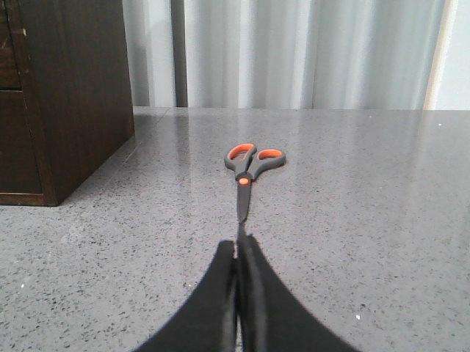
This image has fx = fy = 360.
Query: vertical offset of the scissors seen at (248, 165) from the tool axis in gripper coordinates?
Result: 0.085 metres down
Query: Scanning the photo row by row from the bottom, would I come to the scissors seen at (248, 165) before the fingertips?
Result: no
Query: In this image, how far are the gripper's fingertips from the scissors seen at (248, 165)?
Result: 0.339 metres
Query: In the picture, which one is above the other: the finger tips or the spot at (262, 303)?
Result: the finger tips
